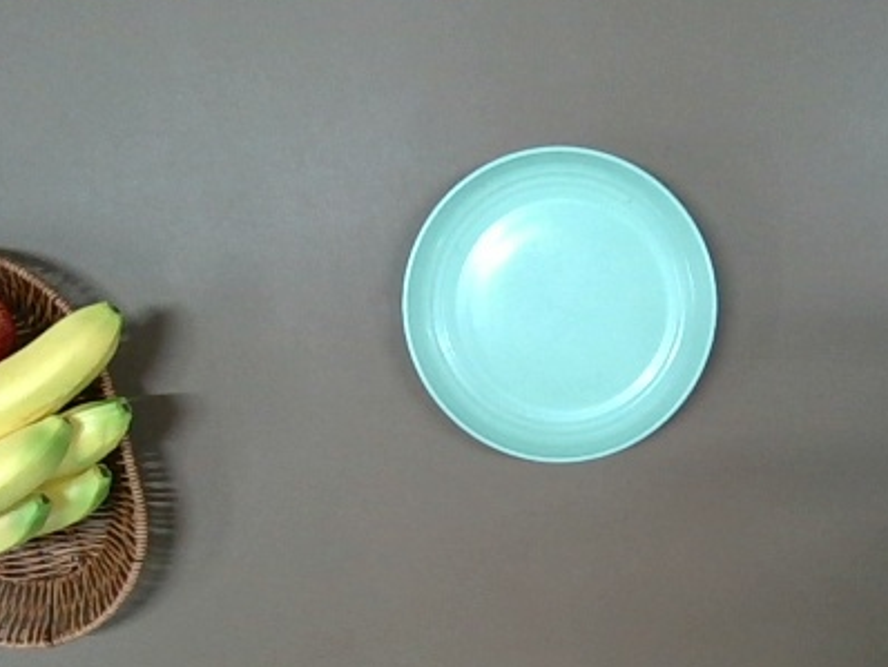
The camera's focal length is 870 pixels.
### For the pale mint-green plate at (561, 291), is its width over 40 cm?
No

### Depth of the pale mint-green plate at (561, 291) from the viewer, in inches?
22.2 in

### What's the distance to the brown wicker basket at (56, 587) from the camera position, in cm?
61.8 cm

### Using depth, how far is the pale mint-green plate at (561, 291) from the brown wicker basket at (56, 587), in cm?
41.9 cm

